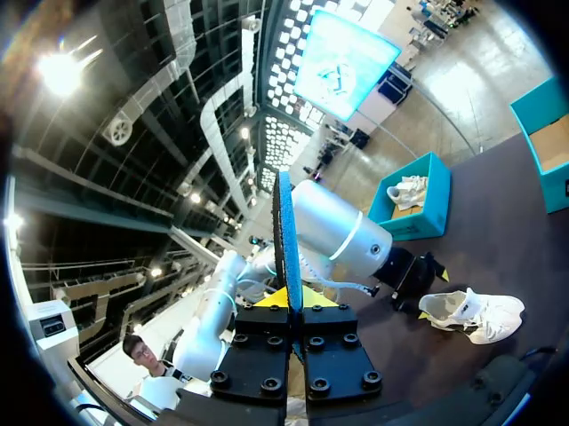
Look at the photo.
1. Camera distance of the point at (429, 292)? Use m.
0.44 m
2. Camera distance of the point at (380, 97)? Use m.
4.22 m
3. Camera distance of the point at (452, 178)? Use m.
0.56 m
